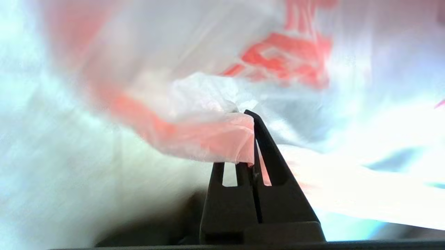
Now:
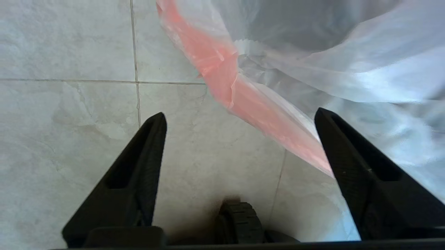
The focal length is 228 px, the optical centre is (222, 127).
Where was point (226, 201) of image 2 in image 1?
[195, 193]
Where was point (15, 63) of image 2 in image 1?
out of view
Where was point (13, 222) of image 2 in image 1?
out of view
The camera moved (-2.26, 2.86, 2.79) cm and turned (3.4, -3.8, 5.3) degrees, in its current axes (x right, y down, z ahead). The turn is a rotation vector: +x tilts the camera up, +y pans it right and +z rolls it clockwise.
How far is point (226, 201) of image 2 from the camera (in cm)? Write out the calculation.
Match in image 1: (195, 193)
Lens distortion: small
Corrected for the turn = (195, 193) rotated by (-3.4, 3.8, -5.3) degrees = (217, 209)
Shift in x = 217 - 226 = -9 px, too small to triangulate
Depth by eye ≈ 53.0 cm
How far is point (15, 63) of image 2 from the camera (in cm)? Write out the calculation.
Match in image 1: out of view, so can't triangulate
Depth by eye ≈ 32.1 cm
